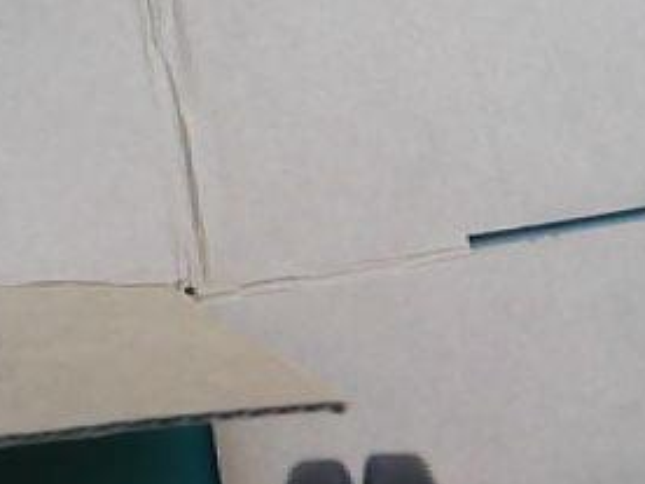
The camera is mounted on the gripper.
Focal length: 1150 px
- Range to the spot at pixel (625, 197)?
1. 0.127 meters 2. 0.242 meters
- 2
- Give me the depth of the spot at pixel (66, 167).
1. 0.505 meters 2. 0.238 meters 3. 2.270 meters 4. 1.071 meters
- 2
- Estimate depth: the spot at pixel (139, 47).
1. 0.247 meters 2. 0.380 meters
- 1
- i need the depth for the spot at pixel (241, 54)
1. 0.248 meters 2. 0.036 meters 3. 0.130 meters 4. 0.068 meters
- 1
